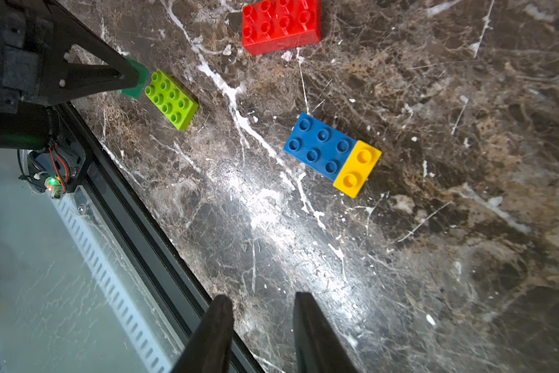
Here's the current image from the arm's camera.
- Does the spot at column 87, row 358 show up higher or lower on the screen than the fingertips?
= lower
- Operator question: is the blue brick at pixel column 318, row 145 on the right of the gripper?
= yep
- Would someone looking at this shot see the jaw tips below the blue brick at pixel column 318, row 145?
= yep
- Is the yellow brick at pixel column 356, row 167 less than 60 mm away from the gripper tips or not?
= nope
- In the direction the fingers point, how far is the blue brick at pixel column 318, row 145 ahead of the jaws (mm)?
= 104
